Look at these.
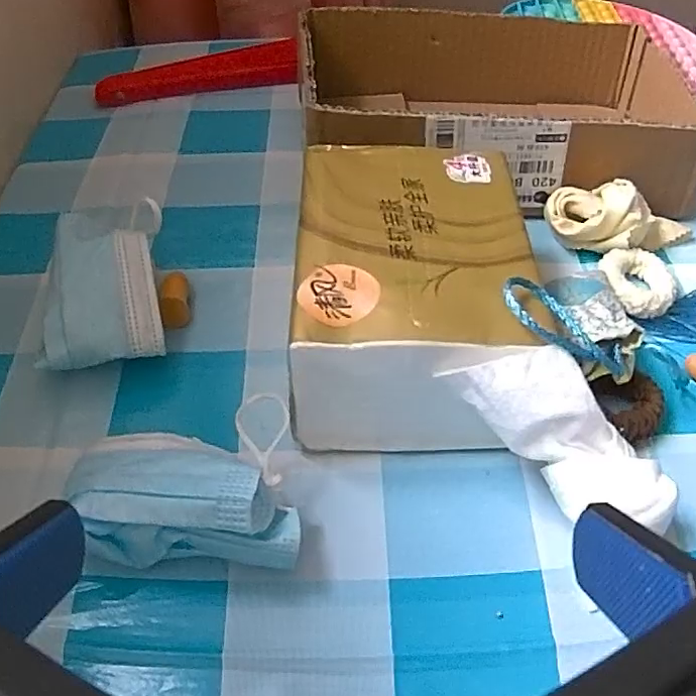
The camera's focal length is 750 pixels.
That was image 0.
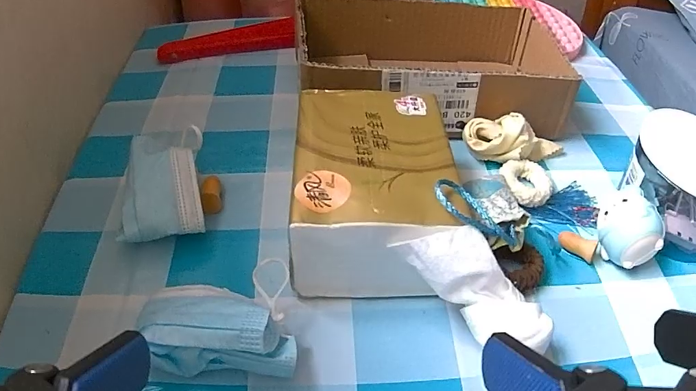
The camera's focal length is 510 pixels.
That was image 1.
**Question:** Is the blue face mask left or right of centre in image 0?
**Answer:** left

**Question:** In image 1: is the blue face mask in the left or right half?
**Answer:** left

